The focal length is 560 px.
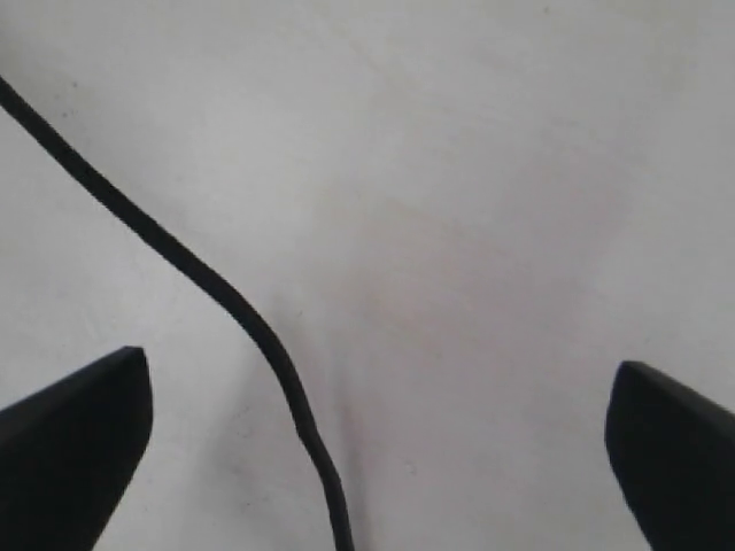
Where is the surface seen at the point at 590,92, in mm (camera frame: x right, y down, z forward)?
(93, -67, 236)

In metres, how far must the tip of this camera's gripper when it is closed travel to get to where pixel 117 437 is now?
0.050

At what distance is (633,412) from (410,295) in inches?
4.79

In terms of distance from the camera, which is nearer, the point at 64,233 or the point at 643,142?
the point at 64,233

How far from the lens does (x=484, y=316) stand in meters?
0.229

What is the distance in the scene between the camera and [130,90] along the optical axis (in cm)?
21.7

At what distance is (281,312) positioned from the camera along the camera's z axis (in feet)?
0.726

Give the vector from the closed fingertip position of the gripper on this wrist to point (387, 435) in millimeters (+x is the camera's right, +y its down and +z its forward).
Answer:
(7, 38, 104)

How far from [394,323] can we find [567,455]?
0.089 meters

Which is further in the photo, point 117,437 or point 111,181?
point 111,181

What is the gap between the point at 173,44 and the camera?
0.717 feet

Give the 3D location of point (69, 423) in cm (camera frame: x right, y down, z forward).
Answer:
(-4.8, 2.7, 9.2)

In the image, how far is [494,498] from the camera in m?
0.227

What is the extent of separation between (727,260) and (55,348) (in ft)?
0.888

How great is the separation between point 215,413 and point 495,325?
0.378 feet

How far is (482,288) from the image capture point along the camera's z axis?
0.229 meters

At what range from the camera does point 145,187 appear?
0.711ft

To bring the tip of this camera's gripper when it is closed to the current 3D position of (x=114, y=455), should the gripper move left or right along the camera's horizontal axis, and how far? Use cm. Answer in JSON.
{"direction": "left", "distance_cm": 4.9}

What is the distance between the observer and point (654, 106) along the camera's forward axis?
238 mm

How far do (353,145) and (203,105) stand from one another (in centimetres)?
5.9

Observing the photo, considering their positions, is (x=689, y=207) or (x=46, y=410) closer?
(x=46, y=410)

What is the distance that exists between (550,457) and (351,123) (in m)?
0.156

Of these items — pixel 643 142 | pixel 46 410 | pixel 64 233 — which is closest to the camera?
pixel 46 410

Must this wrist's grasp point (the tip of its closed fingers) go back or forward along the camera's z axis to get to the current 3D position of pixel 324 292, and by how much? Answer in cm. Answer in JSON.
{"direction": "forward", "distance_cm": 10.3}

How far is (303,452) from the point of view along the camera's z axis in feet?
0.723

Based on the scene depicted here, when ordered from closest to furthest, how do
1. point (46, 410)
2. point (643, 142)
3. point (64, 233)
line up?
point (46, 410) → point (64, 233) → point (643, 142)

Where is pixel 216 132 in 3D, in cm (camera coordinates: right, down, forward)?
(-5.8, -4.7, 22.0)
